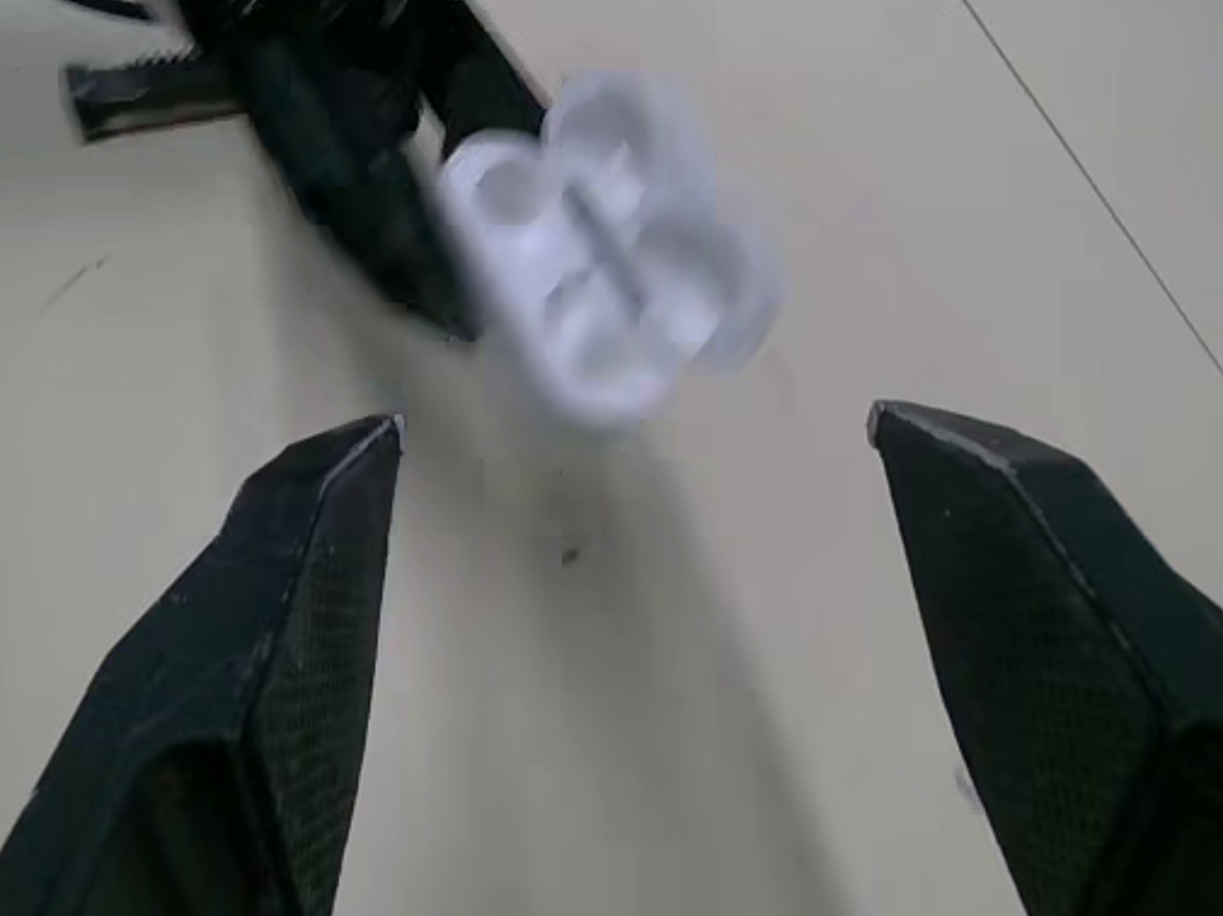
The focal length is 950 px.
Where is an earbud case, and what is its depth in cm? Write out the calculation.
Location: (596, 260)
Edge pixels: (491, 316), (715, 185)
Apparent size = sqrt((715 - 491)^2 + (316 - 185)^2) = 259 px
True size: about 4.2 cm
Depth = focal length * true size / apparent size = 950 * 4.2 / 259 = 15.4 cm
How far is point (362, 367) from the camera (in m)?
0.26
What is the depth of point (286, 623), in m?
0.07
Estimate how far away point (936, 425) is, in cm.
9.2
